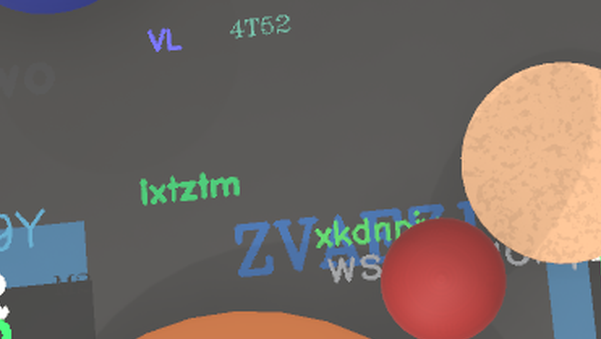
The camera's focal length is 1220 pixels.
**Say how far point x=169, y=200 is from point x=81, y=0. (Unit: centimeters)**
10.7

**Figure out the depth difference between point x=81, y=0 and the closer ball at pixel x=443, y=281
(Unit: centimeters)**
9.1

**Measure point x=486, y=213 to the coaster at pixel x=562, y=163, straight line. (Unit: centimeters)**
4.3

